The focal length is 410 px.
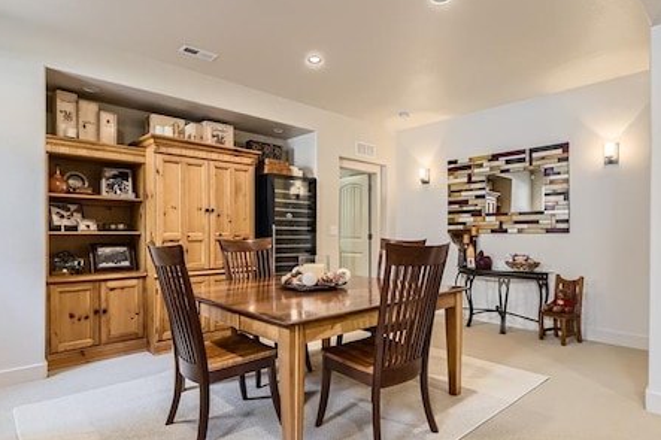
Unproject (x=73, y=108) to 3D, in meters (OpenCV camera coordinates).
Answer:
(-2.17, -0.94, 3.60)

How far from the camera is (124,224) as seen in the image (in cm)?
412

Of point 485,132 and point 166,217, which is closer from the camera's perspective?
point 166,217

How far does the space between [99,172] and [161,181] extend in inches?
27.7

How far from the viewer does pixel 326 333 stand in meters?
1.87

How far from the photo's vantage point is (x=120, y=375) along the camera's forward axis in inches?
124

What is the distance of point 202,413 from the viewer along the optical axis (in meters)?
1.95

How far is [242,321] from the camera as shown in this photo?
198 cm

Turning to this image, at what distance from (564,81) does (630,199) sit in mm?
1312

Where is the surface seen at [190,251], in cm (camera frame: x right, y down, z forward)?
(-134, 31, 398)

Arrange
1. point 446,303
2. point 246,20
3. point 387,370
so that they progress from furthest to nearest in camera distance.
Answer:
point 246,20, point 446,303, point 387,370

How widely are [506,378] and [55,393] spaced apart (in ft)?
10.4

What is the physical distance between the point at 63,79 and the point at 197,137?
1.14 metres

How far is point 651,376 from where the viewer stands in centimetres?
240

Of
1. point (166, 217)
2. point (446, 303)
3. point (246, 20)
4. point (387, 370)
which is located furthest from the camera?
point (166, 217)

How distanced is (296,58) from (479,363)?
9.88ft

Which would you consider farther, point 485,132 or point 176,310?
point 485,132

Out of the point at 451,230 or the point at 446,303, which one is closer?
the point at 446,303

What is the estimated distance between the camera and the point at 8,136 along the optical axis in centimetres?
303

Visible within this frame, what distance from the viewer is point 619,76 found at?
3.95 m

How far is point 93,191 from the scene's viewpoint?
13.0 ft

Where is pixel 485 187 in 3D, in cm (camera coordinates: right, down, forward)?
(189, -39, 492)

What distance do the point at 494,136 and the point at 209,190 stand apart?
3346 mm
